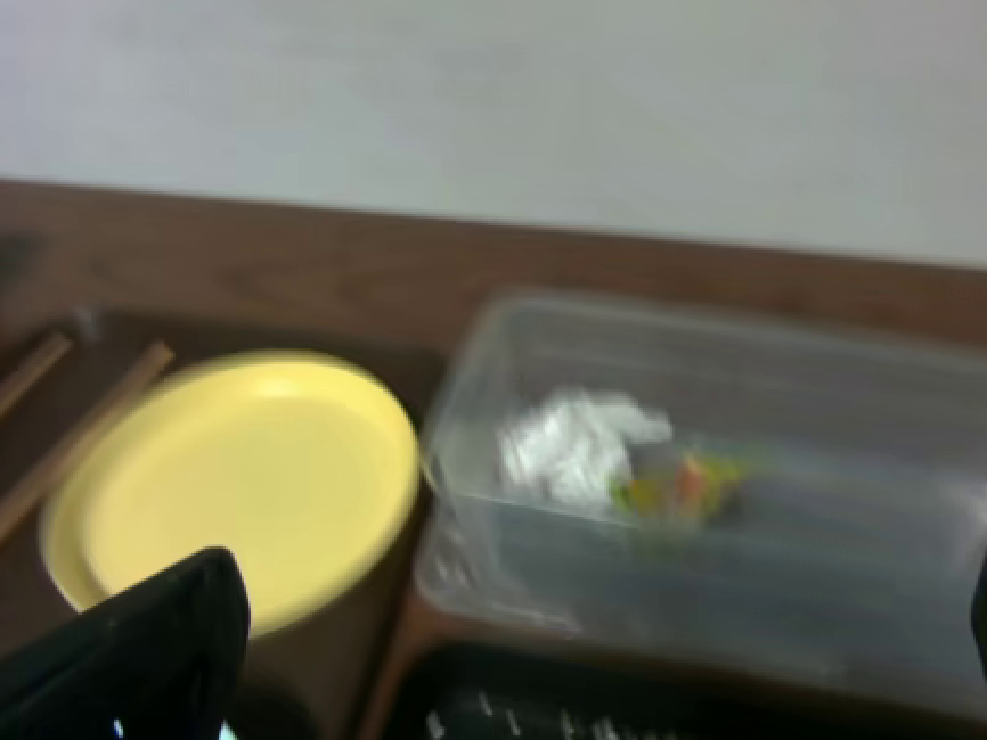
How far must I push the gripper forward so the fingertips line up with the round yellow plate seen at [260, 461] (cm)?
28.6
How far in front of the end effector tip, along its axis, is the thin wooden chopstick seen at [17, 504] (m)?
0.250
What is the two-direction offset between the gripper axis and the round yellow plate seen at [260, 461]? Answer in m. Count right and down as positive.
[-0.195, 0.169]
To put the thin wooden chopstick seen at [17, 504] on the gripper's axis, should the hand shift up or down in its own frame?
down
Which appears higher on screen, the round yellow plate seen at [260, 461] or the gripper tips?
the round yellow plate seen at [260, 461]
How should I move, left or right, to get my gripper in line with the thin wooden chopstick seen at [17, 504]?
left
